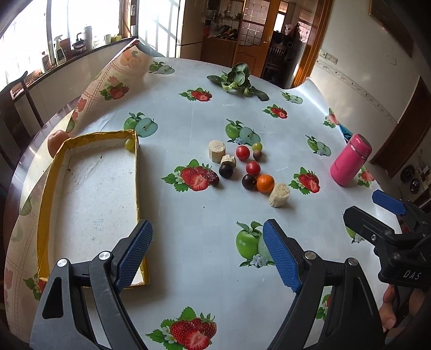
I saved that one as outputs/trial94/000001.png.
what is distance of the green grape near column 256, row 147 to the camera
Approximately 356 mm.

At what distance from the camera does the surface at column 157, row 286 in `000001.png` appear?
Approximately 185 mm.

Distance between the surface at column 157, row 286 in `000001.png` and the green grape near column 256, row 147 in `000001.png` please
Approximately 329 mm.

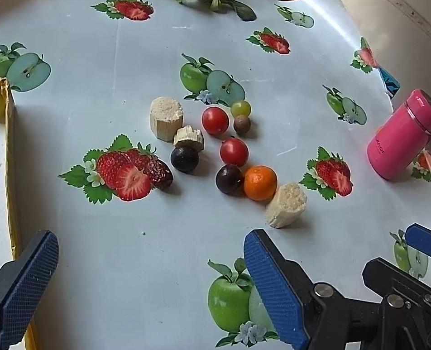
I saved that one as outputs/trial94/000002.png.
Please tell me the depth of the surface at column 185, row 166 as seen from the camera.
Approximately 266 mm.

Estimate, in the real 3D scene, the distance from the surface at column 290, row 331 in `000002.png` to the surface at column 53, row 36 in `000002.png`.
Approximately 387 mm.

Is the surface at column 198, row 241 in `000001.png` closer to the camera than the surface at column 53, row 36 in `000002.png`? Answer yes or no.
Yes.

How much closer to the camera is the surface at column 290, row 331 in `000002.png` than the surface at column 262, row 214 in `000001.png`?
196 mm.

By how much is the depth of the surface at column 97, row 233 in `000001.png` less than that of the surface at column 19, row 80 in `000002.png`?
40 mm.

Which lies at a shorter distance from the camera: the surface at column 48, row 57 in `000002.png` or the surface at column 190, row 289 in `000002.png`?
The surface at column 190, row 289 in `000002.png`.

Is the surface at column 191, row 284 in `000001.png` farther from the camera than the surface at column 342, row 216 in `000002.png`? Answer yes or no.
No.

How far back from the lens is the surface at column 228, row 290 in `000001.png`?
Approximately 189 mm.

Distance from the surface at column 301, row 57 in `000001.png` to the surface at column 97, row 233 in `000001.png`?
Approximately 2723 mm.

